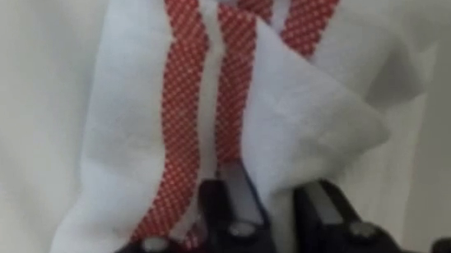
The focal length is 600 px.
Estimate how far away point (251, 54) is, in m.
0.15
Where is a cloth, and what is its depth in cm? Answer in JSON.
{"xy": [127, 114], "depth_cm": 16.4}
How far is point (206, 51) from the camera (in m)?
0.15
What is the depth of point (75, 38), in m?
0.19
